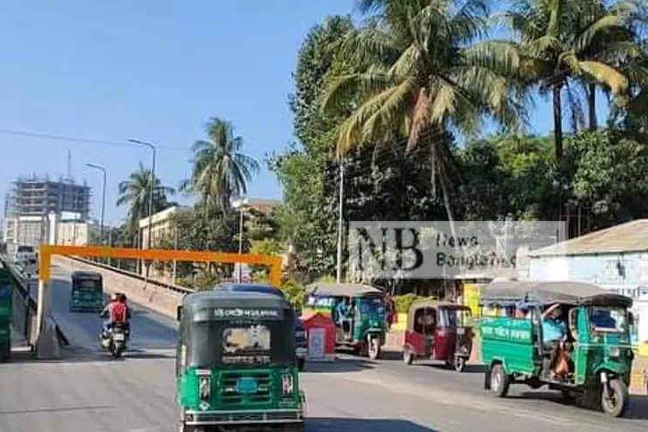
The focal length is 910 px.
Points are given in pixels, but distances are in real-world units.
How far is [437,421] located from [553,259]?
849 inches

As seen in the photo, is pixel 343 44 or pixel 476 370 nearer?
pixel 476 370

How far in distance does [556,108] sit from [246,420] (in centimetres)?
3267

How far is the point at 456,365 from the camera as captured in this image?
24.8m

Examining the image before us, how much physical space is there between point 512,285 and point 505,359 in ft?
5.58

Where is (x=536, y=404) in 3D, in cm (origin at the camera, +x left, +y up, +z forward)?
(-398, -351, 1654)

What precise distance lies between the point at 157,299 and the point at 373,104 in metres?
27.5

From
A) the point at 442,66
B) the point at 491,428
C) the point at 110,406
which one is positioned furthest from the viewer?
the point at 442,66

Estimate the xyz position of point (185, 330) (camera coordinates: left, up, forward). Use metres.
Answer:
(1.83, -1.52, 12.08)

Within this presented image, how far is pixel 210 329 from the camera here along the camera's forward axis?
11.7 m

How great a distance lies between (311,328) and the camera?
27607mm

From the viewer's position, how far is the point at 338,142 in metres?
38.9

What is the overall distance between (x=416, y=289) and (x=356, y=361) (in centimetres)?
1629

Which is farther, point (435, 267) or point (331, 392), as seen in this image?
point (435, 267)

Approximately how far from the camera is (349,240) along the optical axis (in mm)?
43614

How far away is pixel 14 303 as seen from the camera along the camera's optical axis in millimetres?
28676

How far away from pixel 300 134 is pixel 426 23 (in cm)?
1304

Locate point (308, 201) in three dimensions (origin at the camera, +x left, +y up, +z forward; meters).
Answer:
(0.77, 0.72, 46.37)

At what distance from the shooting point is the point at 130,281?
70.3 m

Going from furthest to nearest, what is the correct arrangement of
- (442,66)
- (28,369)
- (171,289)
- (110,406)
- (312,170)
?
(171,289) > (312,170) > (442,66) > (28,369) > (110,406)

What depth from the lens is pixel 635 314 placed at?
2901 centimetres

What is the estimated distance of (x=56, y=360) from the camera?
25999 millimetres

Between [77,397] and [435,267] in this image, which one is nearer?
[77,397]
